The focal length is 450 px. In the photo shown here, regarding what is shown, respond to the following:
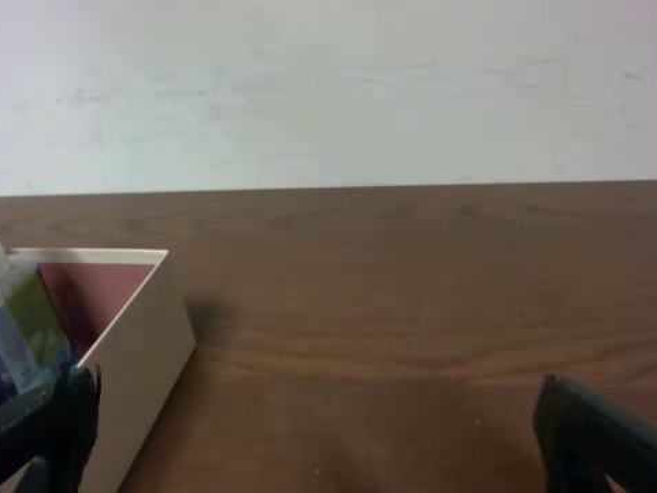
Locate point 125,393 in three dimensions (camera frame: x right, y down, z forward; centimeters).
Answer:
(-12.4, 9.0, 26.6)

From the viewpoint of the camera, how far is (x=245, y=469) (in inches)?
10.50

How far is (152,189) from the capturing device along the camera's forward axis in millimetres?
658

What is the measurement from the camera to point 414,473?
0.847 ft

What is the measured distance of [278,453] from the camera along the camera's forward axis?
273 millimetres

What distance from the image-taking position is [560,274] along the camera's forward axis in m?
0.41

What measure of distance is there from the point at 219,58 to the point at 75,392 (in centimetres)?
53.6

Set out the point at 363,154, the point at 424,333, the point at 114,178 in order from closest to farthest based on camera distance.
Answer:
the point at 424,333
the point at 363,154
the point at 114,178

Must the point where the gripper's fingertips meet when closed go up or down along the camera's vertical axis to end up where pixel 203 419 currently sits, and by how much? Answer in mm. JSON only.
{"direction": "down", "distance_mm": 83}

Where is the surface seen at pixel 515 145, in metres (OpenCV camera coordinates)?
(0.235, -0.127, 0.564)

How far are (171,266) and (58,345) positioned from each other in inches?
4.09

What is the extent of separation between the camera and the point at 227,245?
0.50m

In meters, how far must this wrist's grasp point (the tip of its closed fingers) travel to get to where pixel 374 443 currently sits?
0.20

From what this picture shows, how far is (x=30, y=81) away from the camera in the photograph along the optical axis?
58.8 centimetres

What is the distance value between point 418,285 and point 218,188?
0.35 metres

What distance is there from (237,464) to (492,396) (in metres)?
0.17

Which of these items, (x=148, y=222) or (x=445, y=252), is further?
(x=148, y=222)

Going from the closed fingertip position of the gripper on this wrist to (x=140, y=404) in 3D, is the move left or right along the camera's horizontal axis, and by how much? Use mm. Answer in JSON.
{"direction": "left", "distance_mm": 118}

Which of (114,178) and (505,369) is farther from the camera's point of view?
(114,178)

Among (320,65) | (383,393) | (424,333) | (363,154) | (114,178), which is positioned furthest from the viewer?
(114,178)

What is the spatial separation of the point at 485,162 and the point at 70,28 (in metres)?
0.56

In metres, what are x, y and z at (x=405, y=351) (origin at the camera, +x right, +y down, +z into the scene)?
(0.059, 0.080, 0.342)

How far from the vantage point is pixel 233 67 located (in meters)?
0.55

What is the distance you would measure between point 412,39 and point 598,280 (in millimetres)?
325

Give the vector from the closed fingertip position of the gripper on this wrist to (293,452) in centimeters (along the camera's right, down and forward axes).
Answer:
(-1.8, 9.3, 17.9)

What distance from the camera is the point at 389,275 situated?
432mm

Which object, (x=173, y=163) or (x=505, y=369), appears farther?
(x=173, y=163)
